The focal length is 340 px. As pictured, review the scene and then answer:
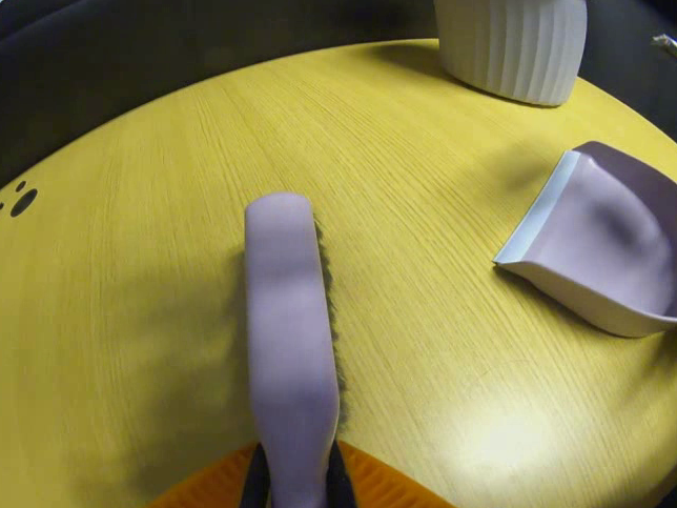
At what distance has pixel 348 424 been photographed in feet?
0.479

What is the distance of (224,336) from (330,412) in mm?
91

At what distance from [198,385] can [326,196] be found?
0.551ft

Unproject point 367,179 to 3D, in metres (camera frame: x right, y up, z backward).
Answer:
(0.023, 0.064, -0.250)

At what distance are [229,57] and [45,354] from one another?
0.480 meters

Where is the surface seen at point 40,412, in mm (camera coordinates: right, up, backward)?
(-215, -125, -145)

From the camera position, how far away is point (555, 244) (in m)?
0.198

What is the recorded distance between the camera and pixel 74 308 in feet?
0.652

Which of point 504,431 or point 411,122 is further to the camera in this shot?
point 411,122

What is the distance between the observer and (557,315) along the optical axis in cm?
17.3

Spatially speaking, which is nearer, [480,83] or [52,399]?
[52,399]

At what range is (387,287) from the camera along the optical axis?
0.631 ft

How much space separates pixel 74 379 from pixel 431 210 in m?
0.284

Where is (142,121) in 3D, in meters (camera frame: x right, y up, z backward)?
(-0.252, 0.216, -0.368)

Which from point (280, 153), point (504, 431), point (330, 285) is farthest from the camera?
point (280, 153)

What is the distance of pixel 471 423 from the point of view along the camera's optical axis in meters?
0.141

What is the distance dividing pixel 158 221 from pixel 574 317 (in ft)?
1.024

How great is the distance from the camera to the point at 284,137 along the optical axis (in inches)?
11.64

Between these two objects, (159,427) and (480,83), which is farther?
(480,83)

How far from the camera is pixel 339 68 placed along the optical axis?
0.394 metres

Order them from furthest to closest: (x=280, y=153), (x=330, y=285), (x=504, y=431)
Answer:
(x=280, y=153) > (x=330, y=285) > (x=504, y=431)

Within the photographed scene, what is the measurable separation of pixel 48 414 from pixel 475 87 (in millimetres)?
566

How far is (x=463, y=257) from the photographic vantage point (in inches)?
7.93
